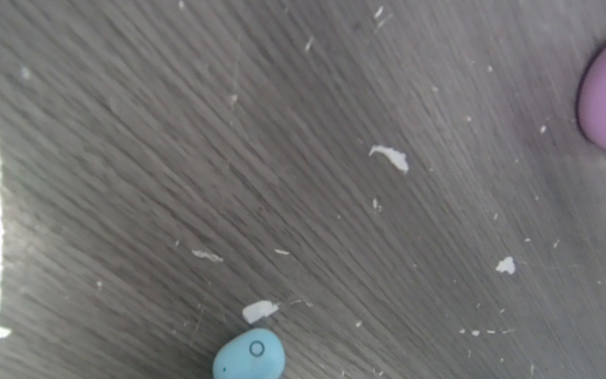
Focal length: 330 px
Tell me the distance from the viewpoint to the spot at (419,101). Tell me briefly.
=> About 4.3 in from the camera.
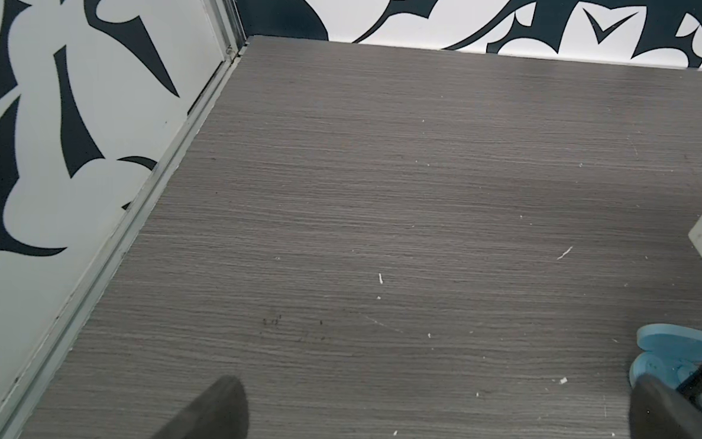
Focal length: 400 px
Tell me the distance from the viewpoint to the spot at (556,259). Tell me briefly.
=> About 14.6 in from the camera.
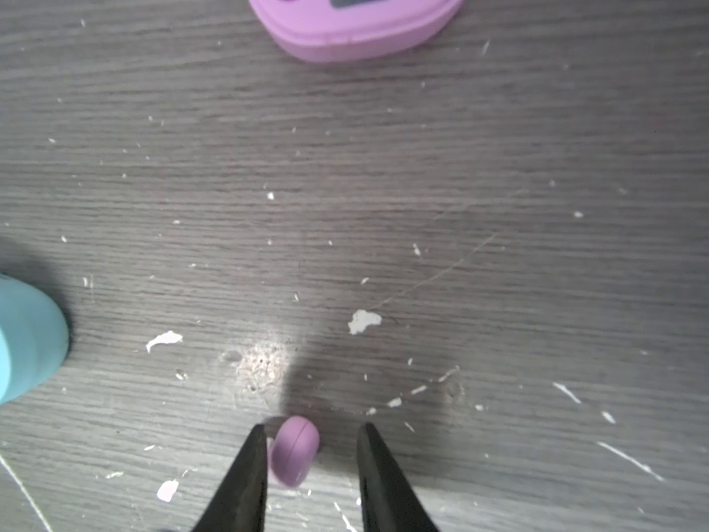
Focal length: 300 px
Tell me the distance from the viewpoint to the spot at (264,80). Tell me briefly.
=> About 3.6 in from the camera.
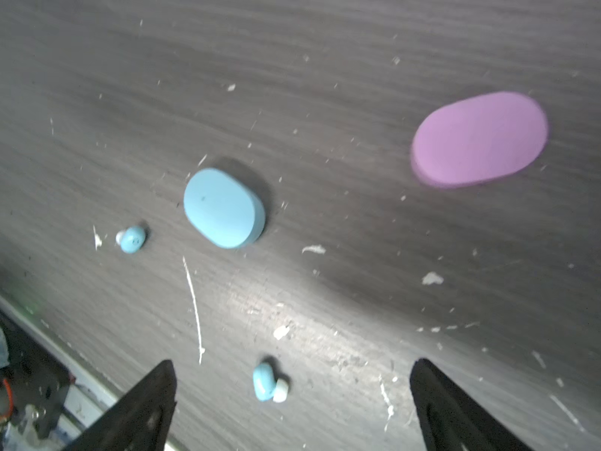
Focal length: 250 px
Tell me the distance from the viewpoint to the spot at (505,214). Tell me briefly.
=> About 5.8 in from the camera.
